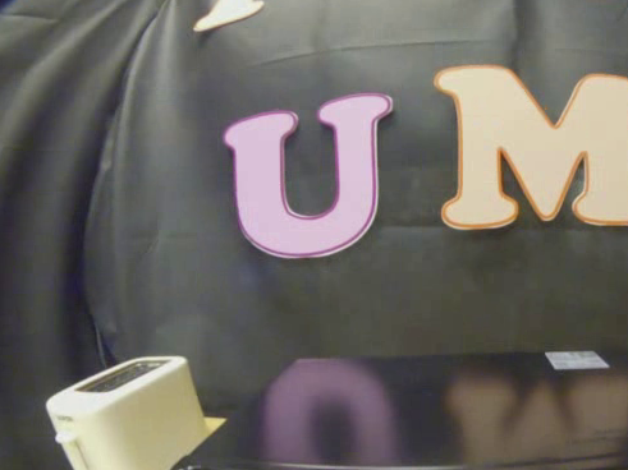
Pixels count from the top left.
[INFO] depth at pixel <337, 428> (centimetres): 21.5
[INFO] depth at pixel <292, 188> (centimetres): 70.5
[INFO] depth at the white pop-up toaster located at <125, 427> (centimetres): 39.1
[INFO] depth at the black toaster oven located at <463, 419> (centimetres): 20.1
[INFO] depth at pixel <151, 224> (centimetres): 80.4
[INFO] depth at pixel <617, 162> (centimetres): 53.7
